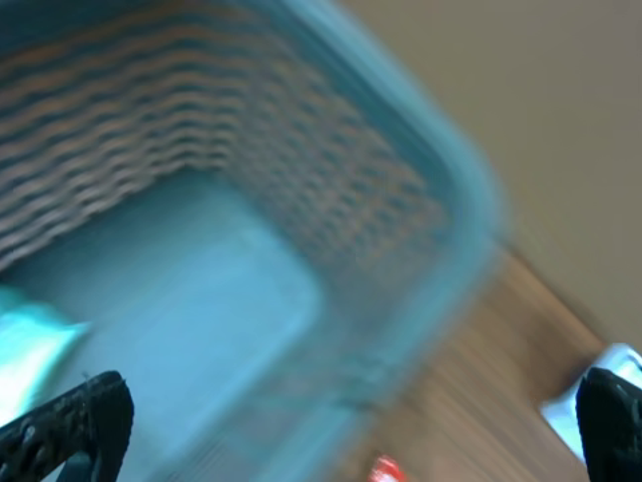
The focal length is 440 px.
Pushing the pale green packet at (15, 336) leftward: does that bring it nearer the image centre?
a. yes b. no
b. no

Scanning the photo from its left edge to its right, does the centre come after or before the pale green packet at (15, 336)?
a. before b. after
b. after

